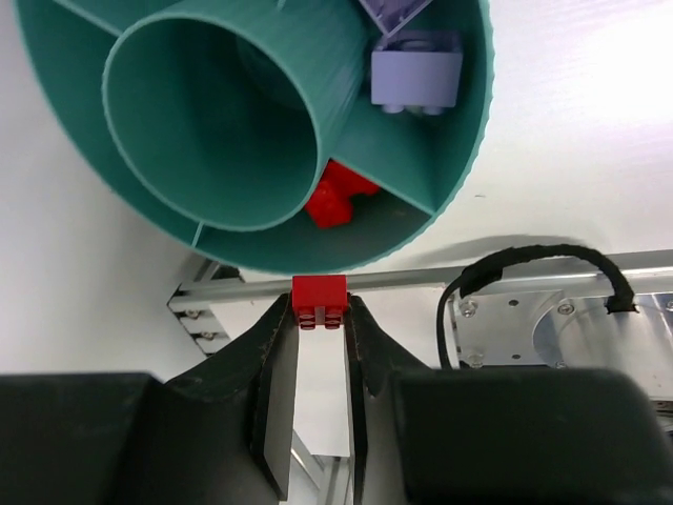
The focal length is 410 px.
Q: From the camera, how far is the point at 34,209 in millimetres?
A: 271 millimetres
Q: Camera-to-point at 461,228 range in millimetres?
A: 256 millimetres
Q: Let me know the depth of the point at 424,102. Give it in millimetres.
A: 146 millimetres
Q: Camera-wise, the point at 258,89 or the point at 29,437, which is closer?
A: the point at 29,437
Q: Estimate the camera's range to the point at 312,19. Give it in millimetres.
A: 118 millimetres
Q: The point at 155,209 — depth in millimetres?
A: 170 millimetres
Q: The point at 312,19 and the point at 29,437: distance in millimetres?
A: 120 millimetres
